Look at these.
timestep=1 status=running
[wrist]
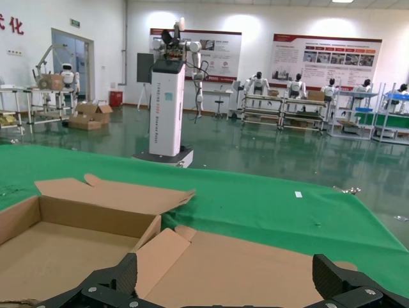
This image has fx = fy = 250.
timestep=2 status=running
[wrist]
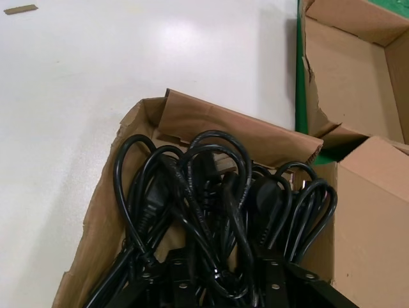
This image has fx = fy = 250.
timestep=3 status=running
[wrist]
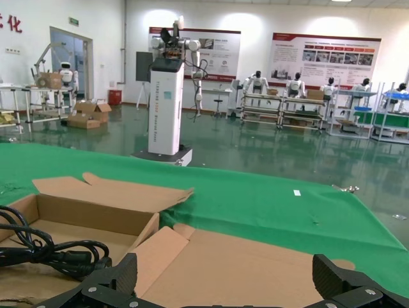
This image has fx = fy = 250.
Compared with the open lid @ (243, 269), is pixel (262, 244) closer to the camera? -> no
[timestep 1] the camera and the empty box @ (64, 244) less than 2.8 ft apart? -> yes
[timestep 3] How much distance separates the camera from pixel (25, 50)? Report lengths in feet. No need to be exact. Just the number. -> 16
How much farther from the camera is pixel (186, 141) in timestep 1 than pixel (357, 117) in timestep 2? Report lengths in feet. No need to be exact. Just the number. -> 13
